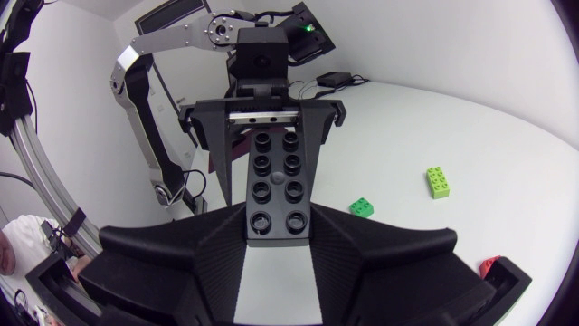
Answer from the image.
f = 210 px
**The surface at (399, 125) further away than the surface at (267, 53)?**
yes

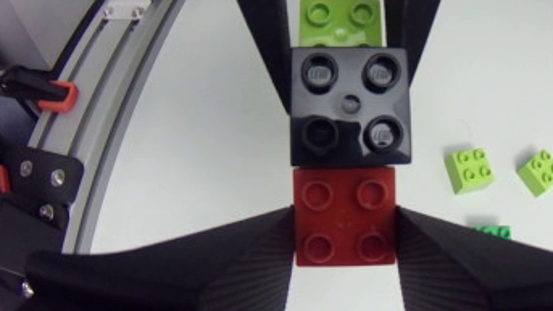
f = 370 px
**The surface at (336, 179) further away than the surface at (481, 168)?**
no

